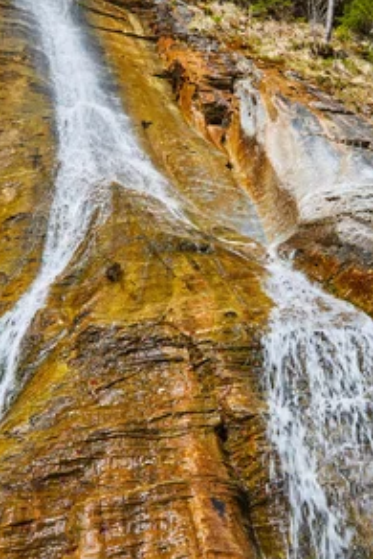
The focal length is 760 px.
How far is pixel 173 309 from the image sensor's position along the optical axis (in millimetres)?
8959

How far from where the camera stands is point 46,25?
17967 millimetres

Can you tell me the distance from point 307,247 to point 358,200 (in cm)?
109

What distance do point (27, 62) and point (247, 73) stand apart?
4969 mm

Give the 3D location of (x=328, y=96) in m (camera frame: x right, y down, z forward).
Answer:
(3.09, -4.01, 16.65)

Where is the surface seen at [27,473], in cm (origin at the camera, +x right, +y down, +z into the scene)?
(-149, 182, 713)

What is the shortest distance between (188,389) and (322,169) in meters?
6.73

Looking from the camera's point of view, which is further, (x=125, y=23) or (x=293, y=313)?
(x=125, y=23)

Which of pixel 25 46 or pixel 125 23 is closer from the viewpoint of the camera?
pixel 25 46

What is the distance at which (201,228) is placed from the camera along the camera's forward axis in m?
12.1

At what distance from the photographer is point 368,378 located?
8843mm

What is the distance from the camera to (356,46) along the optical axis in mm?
24440

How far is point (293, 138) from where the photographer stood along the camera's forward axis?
47.2ft

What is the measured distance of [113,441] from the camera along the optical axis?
7404 mm

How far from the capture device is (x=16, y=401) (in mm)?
8387

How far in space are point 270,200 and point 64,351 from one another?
6.55m

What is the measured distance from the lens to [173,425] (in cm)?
759

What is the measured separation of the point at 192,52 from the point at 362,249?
9352mm

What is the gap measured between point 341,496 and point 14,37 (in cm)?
1290

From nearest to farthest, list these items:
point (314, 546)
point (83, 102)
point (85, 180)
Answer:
point (314, 546) < point (85, 180) < point (83, 102)

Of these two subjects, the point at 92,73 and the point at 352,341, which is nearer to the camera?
the point at 352,341

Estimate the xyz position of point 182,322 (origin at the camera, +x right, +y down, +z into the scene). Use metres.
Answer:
(-0.05, 0.49, 8.74)

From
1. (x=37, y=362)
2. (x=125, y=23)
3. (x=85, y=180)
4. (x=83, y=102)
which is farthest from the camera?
(x=125, y=23)
